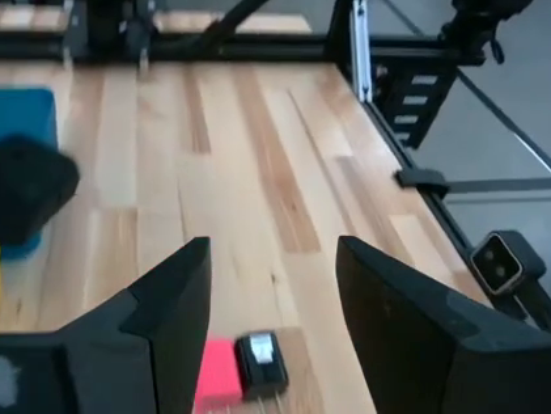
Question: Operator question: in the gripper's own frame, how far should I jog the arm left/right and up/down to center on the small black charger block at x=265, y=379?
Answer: right 0.7 cm, down 17.0 cm

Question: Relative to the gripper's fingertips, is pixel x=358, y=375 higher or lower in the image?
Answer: lower

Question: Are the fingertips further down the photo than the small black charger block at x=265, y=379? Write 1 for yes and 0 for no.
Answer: 0

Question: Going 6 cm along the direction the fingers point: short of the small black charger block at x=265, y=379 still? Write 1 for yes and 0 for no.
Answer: 1

